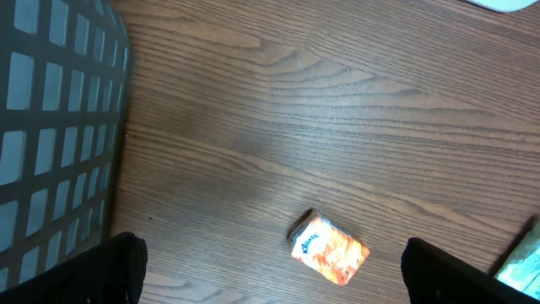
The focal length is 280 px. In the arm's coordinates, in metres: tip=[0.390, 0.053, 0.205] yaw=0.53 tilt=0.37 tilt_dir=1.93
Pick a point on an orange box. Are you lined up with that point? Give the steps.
Orange box: at (325, 247)
Spot straight below the gripper: (258, 166)
Error right in the image ≈ 0.072 m
Error up in the image ≈ -0.085 m
Image right, in the arm's axes = (cos(yaw), sin(yaw)) = (cos(0.53), sin(0.53)) = (0.863, 0.506)
Image up, in the arm's axes = (-sin(yaw), cos(yaw)) = (-0.506, 0.863)
Move = error right × image right + error up × image up = 0.072 × (0.863, 0.506) + (-0.085) × (-0.506, 0.863) = (0.105, -0.037) m
New position = tip + move = (0.390, 0.053) + (0.105, -0.037) = (0.495, 0.016) m
Distance to move = √(0.105² + (-0.037)²) = 0.111 m
Lined up (within 0.02 m)? 0.111 ≥ 0.02, so no
